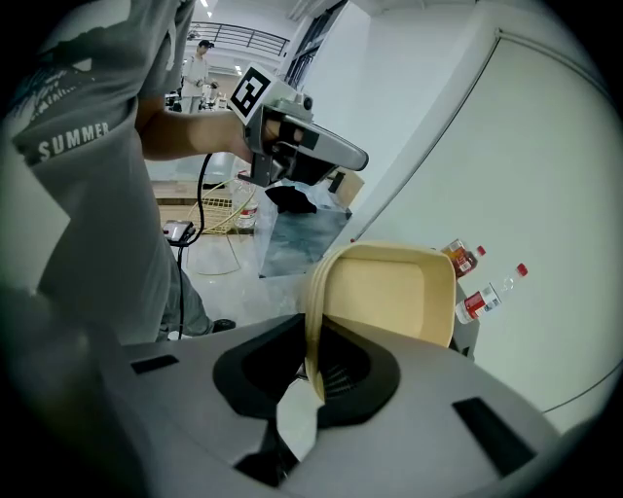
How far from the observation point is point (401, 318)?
0.481 feet

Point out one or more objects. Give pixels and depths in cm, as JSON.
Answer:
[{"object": "container", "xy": [390, 293], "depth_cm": 14.5}]

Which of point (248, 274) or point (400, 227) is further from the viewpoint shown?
point (248, 274)

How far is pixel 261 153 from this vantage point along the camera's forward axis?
6.81 inches

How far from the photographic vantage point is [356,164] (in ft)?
0.494

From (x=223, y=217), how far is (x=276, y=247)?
0.845m

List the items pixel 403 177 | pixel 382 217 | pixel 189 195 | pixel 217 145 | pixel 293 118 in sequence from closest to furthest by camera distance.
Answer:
pixel 293 118, pixel 217 145, pixel 403 177, pixel 382 217, pixel 189 195

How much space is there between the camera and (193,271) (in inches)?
40.82

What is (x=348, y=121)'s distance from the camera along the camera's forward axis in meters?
0.975

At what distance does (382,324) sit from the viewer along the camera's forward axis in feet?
0.466

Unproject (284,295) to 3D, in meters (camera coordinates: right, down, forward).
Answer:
(-0.248, 0.424, 1.272)

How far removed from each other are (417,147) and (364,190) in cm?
43.1

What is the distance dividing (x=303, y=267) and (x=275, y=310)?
1.533 ft

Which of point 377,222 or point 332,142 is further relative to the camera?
point 377,222

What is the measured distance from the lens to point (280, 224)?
829mm

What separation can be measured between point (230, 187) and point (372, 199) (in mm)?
1509

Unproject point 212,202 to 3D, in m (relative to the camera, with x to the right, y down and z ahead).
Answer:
(-1.066, -0.485, 1.362)

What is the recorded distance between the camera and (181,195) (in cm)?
119.1
